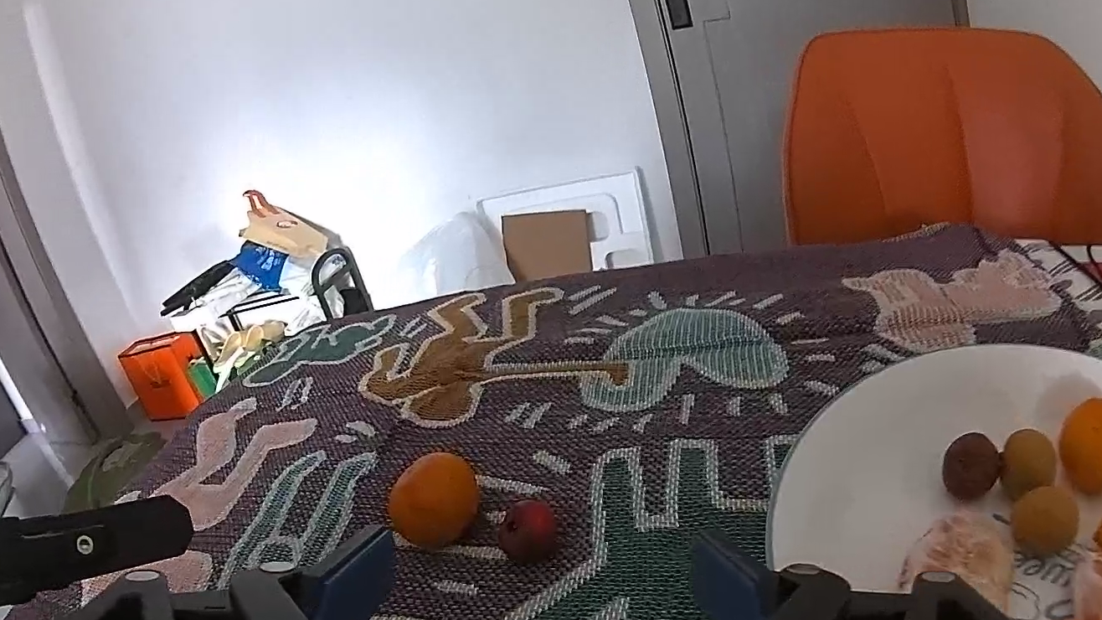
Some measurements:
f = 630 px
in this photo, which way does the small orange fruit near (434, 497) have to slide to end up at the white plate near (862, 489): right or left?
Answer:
Right.
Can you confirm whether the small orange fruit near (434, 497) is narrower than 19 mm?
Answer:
No.
